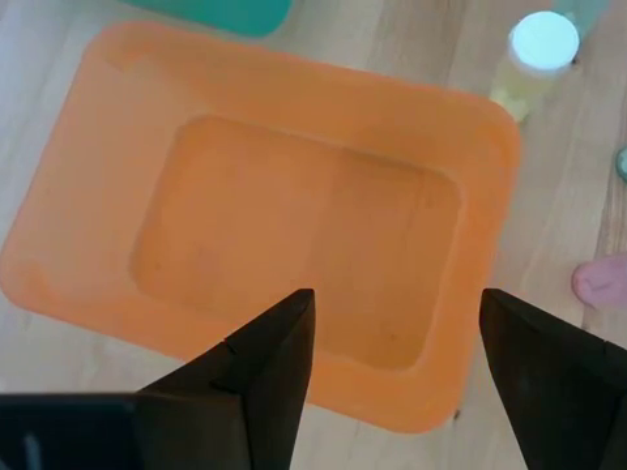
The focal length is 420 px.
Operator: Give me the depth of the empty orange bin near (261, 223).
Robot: Roughly 23.5 cm.
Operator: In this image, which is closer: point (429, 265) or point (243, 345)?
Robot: Point (243, 345).
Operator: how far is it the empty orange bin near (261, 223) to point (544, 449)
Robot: Roughly 18.3 cm.
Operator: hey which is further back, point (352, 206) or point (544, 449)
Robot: Point (352, 206).
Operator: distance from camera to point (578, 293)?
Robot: Roughly 19.8 cm.
